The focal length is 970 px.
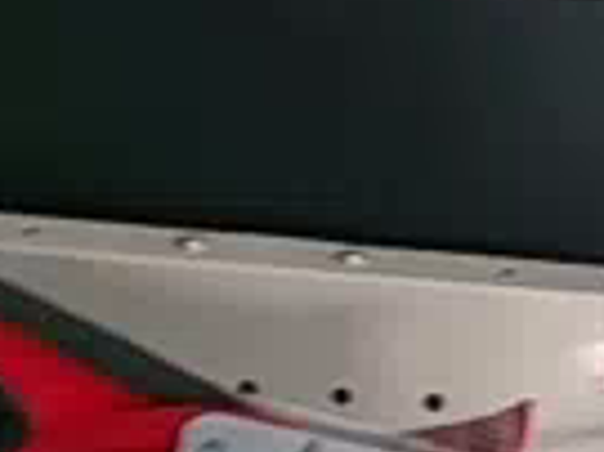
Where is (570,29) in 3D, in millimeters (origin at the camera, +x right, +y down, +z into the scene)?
(88, -65, 306)

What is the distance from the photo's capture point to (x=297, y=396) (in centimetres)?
31.5

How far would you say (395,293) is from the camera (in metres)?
0.30

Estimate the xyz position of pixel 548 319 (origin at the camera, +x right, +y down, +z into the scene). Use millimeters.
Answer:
(77, 30, 298)

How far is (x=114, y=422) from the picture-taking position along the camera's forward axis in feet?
0.72

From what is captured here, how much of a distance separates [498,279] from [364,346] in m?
0.05

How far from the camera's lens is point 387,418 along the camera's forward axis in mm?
313

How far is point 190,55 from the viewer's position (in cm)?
32.9

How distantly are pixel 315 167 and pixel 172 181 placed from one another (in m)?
0.05

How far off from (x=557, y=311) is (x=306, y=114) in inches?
4.14

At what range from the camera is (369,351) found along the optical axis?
0.31 metres

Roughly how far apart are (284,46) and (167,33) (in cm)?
3.8

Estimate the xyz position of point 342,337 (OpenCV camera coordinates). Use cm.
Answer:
(1.3, 3.4, 30.9)

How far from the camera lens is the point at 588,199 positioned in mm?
320

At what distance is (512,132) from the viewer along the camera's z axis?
0.32 m

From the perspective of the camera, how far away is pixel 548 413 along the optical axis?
12.03 inches

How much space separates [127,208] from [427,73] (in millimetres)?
111

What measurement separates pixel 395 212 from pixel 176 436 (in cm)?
13.5
